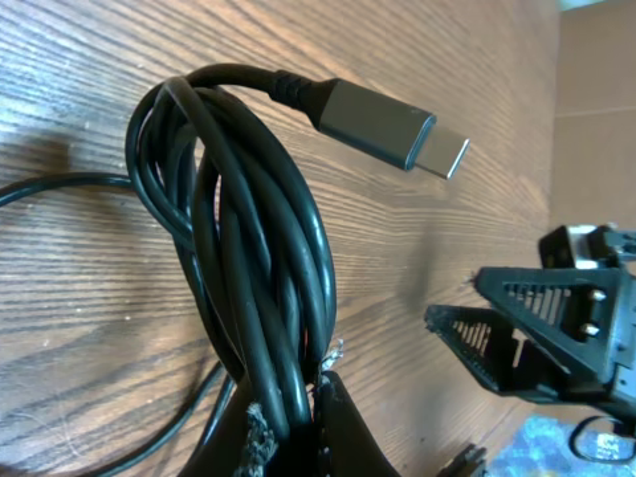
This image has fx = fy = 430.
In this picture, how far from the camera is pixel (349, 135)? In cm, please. 10.4 cm
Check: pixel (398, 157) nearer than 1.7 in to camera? no
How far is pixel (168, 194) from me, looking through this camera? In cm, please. 11.2 cm
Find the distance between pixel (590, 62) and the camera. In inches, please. 33.3 in
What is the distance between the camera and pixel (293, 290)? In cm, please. 8.2 cm
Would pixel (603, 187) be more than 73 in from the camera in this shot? no
